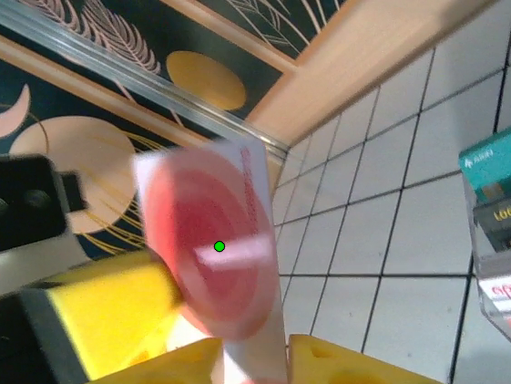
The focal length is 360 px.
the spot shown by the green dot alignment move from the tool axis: left 0.9 cm, up 2.5 cm
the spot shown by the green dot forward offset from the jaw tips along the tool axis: 1.4 cm
